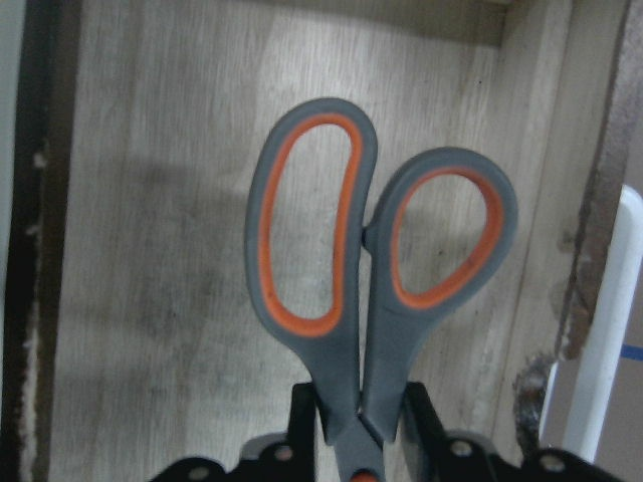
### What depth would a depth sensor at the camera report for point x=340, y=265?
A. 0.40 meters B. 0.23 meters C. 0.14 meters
C. 0.14 meters

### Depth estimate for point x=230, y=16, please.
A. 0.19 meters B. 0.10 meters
A. 0.19 meters

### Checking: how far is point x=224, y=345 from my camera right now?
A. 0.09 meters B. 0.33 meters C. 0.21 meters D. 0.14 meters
C. 0.21 meters

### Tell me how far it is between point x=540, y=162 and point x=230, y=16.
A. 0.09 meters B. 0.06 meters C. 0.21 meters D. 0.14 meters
D. 0.14 meters

